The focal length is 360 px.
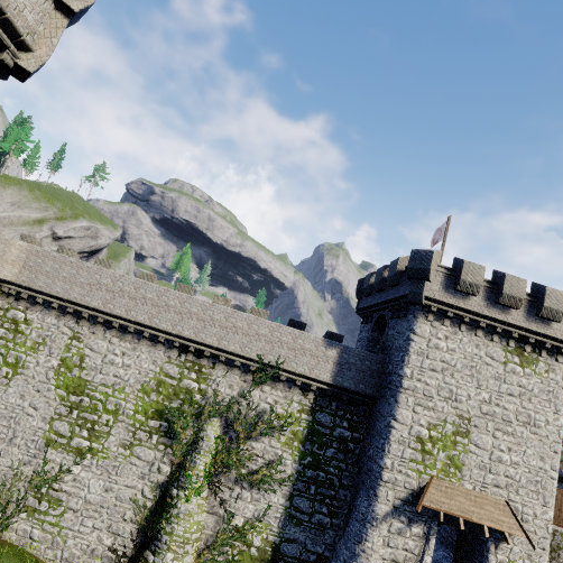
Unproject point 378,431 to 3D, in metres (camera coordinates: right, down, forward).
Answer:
(5.59, 8.68, 21.36)

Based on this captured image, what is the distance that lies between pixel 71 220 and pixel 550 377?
6518 centimetres

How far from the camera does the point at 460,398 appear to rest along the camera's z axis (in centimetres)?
2099

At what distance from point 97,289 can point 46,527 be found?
1364cm

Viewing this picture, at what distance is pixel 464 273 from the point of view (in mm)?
21241

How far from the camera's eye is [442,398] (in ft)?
68.5

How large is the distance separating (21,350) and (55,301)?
356 centimetres

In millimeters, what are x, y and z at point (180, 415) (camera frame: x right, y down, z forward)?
(-6245, 8185, 21953)

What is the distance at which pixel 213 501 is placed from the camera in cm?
2137

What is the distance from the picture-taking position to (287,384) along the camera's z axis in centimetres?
2298

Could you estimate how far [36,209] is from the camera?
56.0 metres

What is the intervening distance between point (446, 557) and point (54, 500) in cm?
2388

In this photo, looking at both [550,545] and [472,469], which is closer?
[472,469]

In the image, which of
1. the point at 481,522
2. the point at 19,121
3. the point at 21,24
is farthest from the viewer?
the point at 19,121

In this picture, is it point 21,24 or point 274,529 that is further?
point 274,529

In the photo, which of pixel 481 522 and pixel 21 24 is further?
pixel 481 522

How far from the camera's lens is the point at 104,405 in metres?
21.6

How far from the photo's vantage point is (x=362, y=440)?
75.1ft

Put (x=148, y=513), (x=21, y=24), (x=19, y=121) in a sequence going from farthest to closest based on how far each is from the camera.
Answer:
(x=19, y=121), (x=148, y=513), (x=21, y=24)

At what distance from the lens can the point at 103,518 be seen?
810 inches

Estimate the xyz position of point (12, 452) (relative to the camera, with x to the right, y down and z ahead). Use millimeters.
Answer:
(-15698, 9971, 20587)

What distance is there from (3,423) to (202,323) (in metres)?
12.9

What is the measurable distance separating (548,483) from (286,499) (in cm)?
1457
